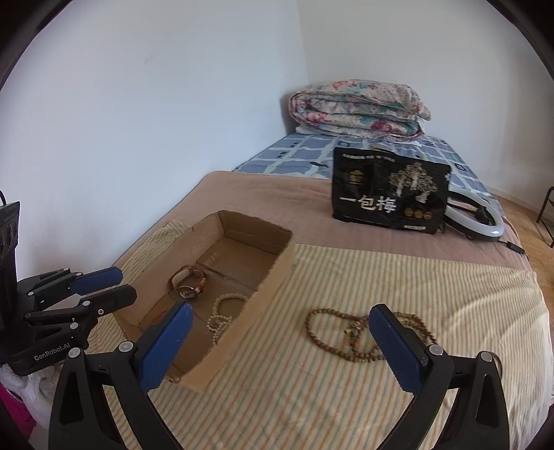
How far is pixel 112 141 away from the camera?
33.7 centimetres

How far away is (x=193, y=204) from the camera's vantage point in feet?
1.78

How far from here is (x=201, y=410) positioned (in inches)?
7.11

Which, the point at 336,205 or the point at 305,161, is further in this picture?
the point at 305,161

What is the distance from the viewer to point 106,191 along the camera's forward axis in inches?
14.23

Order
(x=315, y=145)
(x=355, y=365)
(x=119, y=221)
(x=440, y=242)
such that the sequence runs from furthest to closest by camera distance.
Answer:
(x=315, y=145) > (x=119, y=221) > (x=440, y=242) > (x=355, y=365)

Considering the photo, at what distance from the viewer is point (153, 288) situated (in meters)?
0.29

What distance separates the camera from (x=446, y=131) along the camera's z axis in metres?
1.01

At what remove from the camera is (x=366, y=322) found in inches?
9.69

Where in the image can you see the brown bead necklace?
(350, 332)

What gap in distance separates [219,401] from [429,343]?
27.1cm

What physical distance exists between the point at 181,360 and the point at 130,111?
1.749 ft

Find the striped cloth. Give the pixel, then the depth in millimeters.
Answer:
[381, 398], 169 millimeters

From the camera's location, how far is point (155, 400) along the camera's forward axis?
185mm

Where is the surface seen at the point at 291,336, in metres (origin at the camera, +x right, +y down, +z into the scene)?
(0.017, 0.121, 0.250)

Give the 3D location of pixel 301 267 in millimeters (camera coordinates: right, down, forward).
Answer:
(37, 43, 337)

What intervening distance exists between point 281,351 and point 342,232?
251mm

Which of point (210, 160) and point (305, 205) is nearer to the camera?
point (305, 205)

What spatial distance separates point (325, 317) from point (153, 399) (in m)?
0.26
